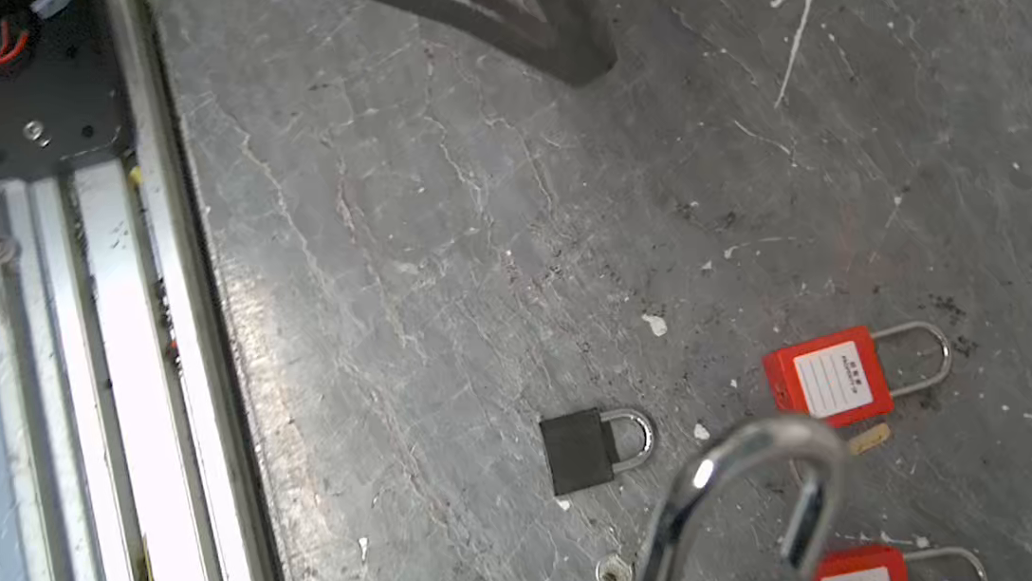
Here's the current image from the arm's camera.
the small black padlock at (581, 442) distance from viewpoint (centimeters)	28.6
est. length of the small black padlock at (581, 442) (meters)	0.053
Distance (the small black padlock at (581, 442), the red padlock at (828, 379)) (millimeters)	115
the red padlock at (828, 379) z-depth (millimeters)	290
